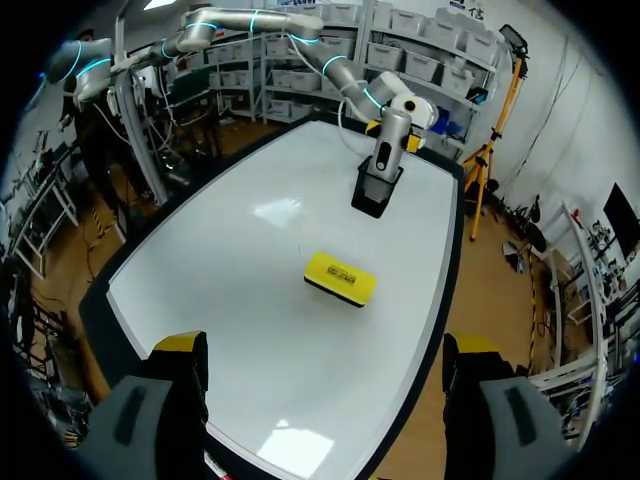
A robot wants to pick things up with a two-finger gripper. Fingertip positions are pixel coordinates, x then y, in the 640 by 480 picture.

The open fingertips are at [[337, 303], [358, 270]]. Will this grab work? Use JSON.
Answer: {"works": true}

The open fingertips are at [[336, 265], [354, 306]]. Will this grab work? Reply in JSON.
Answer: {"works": false, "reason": "too_narrow"}

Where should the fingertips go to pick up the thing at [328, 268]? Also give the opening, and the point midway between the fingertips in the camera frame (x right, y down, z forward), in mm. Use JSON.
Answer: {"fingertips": [[332, 307], [358, 266]], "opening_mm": 88, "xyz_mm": [34, 66, 334]}

